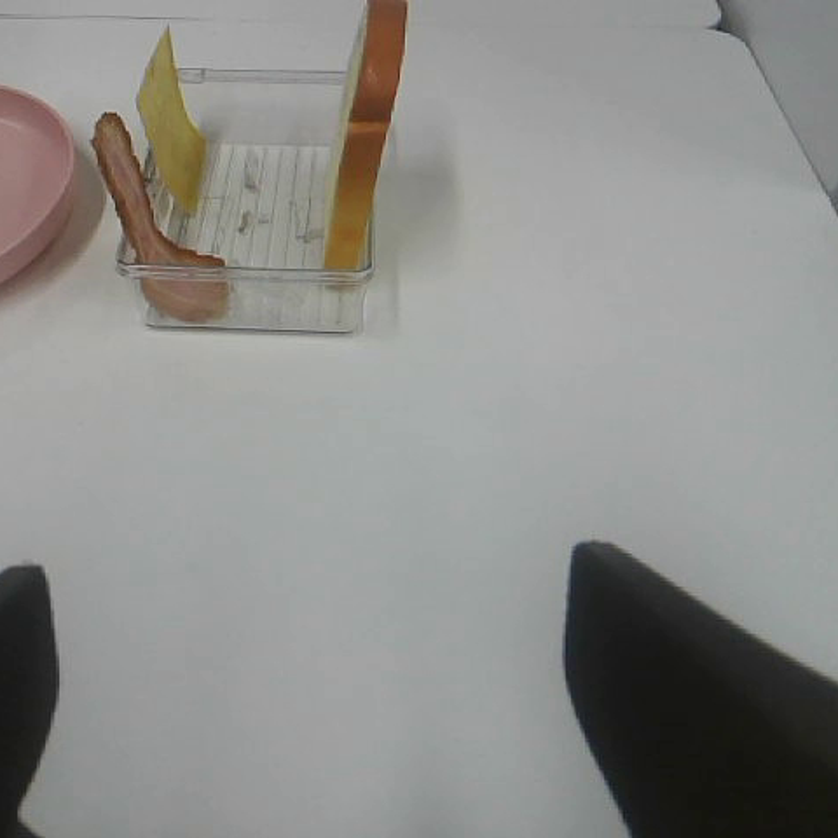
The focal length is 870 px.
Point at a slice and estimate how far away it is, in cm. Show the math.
Position in the image: (379, 44)
Endpoints: (340, 129), (384, 138)
Apparent span = √((384 - 340)² + (138 - 129)²) = 45 px
Physical span ≈ 2.2 cm
Distance from the camera = focal length × physical span / apparent span = 870 × 2.2 / 45 = 42.5 cm
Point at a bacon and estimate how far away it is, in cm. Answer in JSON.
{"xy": [194, 301], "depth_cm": 46.5}
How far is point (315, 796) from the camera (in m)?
0.326
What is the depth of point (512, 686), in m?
0.350
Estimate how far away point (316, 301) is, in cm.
46.4
